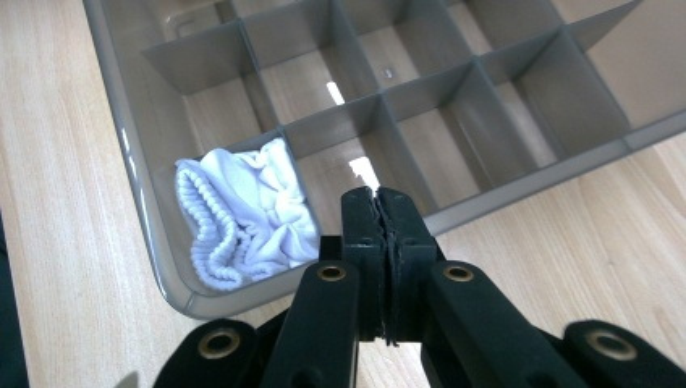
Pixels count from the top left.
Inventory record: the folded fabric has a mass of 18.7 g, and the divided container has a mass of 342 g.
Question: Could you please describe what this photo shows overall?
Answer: A translucent grey organiser divided into compartments sits on a light wood-grain surface, with a folded, pale piece of fabric in one corner compartment. The other compartments in view look mostly empty. A black two-fingered gripper reaches in from the bottom of the picture.

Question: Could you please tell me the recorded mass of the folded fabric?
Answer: The recorded mass of the folded fabric is 18.7 g.

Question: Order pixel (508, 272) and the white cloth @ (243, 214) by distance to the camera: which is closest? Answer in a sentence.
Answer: Between pixel (508, 272) and the white cloth @ (243, 214), the lens is nearest to the white cloth @ (243, 214).

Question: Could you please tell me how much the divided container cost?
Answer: I'm sorry, but the price of the container can't be told from this photo.

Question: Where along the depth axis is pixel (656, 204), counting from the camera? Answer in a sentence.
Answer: Pixel (656, 204) sits 9.3 inches from the camera.

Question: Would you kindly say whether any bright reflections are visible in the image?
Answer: Yes, there are bright white reflections of light showing within some of the compartments.

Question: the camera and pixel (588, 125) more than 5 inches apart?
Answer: yes

